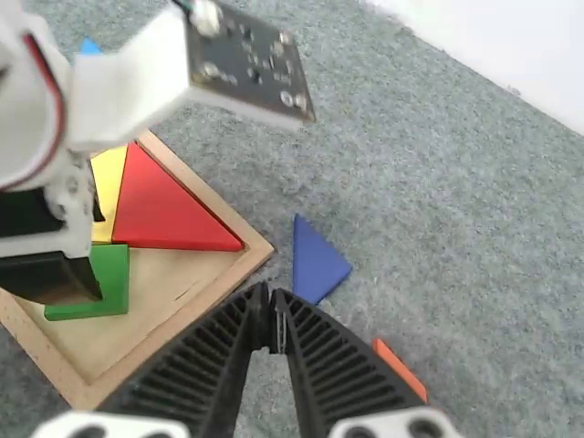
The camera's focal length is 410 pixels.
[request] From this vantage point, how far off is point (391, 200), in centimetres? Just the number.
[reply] 28.4
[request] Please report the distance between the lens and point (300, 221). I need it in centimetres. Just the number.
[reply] 25.1
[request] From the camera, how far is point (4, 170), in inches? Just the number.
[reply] 4.0
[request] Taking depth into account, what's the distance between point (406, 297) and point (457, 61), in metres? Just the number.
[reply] 0.248
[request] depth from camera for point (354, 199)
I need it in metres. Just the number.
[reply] 0.277
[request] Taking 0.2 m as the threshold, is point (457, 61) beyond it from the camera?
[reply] yes
